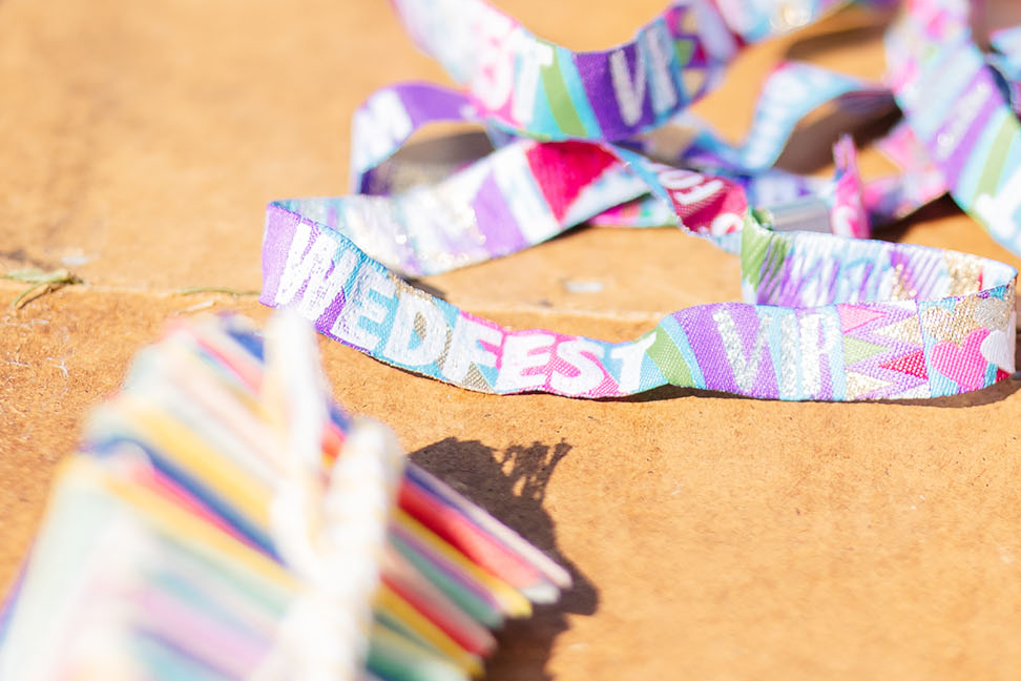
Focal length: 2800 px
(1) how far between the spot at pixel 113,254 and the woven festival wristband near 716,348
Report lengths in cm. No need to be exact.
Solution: ~11 centimeters
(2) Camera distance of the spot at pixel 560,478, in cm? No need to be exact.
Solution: ~43 centimeters
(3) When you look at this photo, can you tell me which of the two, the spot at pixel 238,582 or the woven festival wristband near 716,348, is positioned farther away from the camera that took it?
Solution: the woven festival wristband near 716,348
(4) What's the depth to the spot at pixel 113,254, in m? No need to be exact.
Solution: ~0.47 meters
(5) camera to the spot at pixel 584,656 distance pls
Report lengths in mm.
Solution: ~411 millimeters
